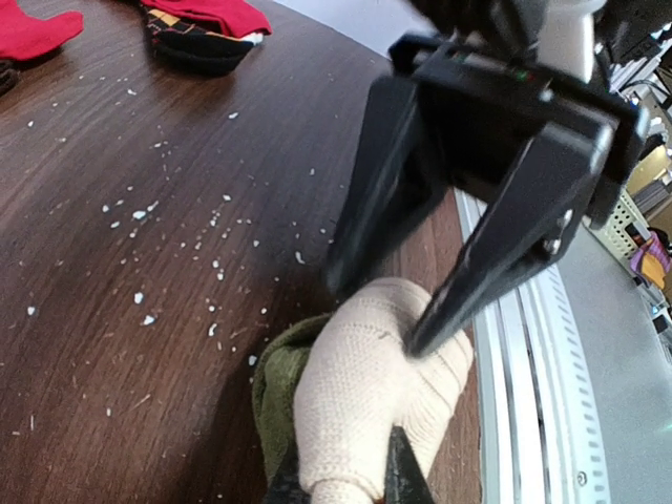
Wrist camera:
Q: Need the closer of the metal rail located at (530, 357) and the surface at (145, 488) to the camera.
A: the surface at (145, 488)
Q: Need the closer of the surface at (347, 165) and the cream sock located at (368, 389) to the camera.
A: the cream sock located at (368, 389)
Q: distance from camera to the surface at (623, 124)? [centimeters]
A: 8.0 cm
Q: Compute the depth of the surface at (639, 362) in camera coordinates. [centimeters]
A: 31.7 cm
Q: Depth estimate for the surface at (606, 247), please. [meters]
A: 0.497 m
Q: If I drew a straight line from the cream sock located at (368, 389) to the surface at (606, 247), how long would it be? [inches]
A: 24.0 in
